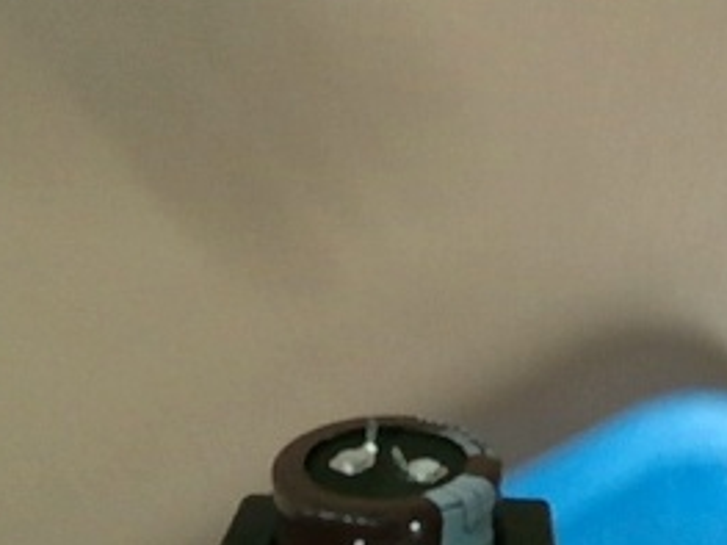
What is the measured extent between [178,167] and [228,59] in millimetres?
31

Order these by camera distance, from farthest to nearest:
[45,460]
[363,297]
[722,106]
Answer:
[45,460] > [363,297] > [722,106]

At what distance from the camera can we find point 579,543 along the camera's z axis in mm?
287

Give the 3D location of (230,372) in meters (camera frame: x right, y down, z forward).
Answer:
(-0.035, 0.026, 0.293)

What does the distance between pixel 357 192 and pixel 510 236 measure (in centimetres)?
4.1

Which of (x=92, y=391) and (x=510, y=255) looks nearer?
(x=510, y=255)

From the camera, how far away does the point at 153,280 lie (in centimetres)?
29.0

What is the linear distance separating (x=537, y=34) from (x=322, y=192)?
6.8cm

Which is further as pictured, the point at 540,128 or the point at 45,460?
the point at 45,460

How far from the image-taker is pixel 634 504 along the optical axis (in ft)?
0.927

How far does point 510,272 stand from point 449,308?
19 mm

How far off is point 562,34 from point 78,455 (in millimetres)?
172

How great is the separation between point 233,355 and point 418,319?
5.1 centimetres

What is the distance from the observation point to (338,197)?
10.92 inches

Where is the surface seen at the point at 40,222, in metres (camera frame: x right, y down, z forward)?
(-0.085, -0.014, 0.290)

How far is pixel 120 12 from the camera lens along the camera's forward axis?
0.274 meters

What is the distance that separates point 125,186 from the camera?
0.285 metres

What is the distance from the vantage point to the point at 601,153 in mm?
266

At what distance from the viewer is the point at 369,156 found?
27.4 cm

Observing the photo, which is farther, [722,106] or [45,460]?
[45,460]

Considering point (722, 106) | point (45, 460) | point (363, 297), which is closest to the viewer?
point (722, 106)

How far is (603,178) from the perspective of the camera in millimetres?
267

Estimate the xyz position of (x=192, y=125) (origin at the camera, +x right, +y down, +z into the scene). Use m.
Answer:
(-0.044, -0.038, 0.279)
